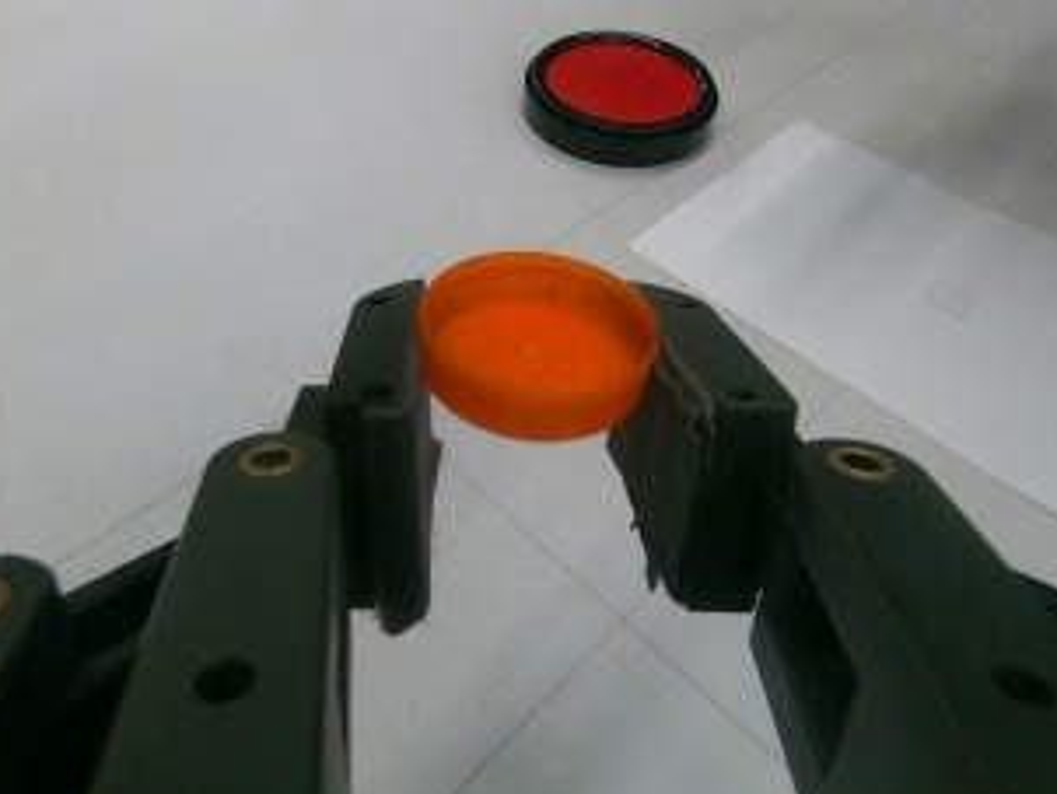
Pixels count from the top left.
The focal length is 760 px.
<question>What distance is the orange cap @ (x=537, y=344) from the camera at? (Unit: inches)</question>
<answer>4.2 in</answer>
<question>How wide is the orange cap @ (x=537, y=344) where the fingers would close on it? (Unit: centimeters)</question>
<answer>3.2 cm</answer>
